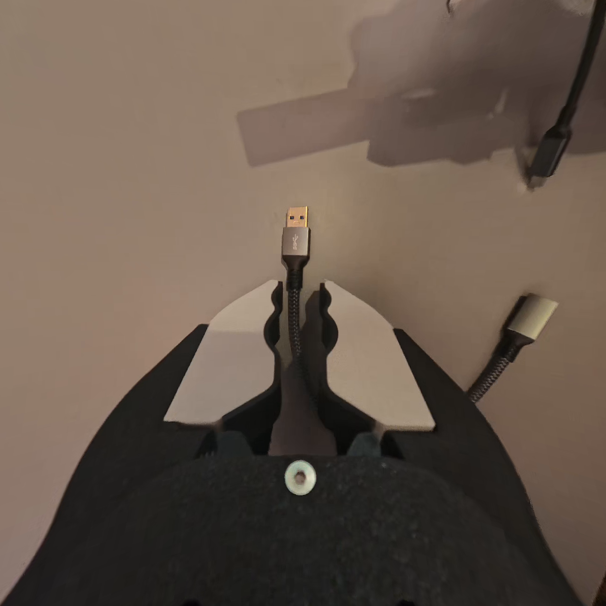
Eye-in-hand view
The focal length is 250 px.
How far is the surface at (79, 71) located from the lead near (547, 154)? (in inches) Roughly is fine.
11 in.
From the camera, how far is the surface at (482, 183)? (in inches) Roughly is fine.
7 in.
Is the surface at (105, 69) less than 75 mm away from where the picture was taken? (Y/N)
N.
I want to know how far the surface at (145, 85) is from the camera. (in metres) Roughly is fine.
0.15 m.
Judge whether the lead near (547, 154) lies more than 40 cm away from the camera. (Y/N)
N.
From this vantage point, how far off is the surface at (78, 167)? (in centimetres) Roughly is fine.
14 cm.
